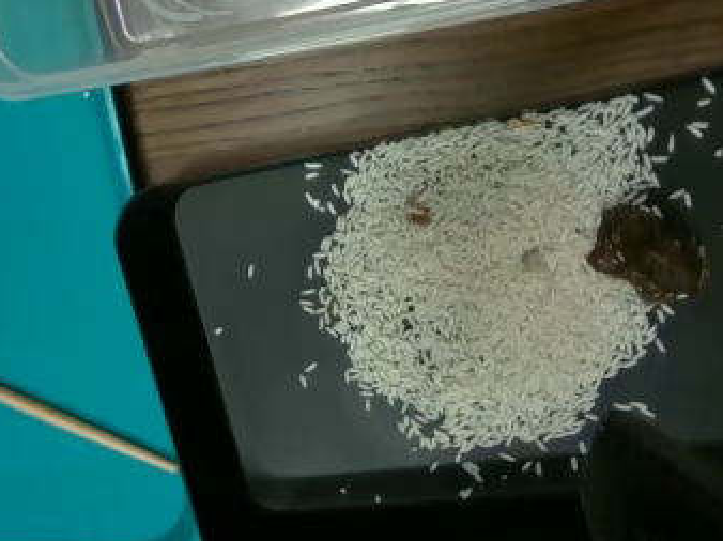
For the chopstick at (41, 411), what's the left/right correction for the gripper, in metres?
0.11 m to the left

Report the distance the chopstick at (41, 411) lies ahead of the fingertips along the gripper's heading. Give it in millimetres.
205 mm

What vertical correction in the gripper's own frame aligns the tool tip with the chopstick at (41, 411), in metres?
0.18 m down

